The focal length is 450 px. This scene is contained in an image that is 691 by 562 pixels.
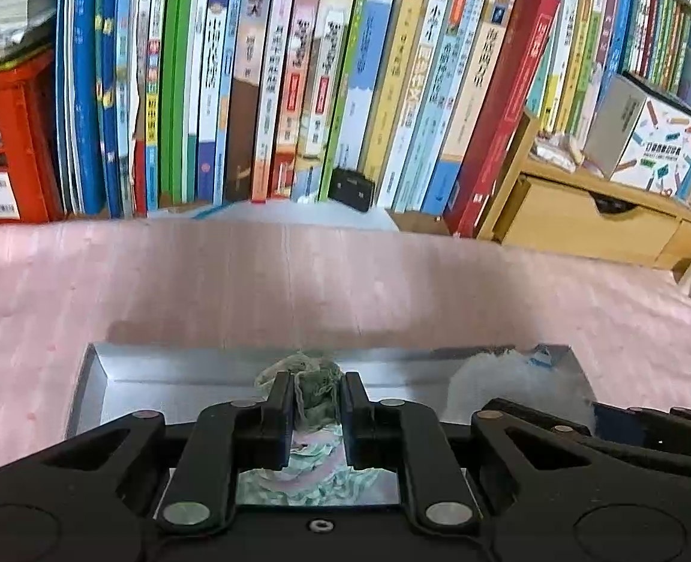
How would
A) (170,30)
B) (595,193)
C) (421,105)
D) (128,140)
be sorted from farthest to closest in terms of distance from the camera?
1. (595,193)
2. (421,105)
3. (128,140)
4. (170,30)

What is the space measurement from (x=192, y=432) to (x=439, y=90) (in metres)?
0.33

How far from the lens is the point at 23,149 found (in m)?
0.25

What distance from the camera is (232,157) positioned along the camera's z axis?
34.7cm

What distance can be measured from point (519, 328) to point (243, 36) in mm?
298

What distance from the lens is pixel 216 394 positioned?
0.23 meters

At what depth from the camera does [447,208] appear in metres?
0.41

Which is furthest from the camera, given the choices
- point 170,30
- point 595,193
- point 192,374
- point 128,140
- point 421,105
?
point 595,193

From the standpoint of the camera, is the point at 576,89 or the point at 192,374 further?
the point at 576,89

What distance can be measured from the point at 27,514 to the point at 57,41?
0.977 ft

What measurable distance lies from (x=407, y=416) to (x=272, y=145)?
0.29m

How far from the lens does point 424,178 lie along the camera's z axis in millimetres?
398

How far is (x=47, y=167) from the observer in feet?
0.90

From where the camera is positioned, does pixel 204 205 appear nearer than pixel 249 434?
No

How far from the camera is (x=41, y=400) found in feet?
0.67

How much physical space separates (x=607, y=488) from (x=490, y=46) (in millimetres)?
342

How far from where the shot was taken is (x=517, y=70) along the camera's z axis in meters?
0.30

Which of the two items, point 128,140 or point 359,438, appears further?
point 128,140

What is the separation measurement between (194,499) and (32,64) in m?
0.29

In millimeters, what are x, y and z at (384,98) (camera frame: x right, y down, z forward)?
(33, -149, 348)

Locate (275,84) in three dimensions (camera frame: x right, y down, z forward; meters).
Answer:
(-0.051, -0.145, 0.307)

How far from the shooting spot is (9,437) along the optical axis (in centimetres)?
18.2

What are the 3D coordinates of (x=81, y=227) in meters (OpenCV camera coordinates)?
(-0.199, -0.040, 0.296)
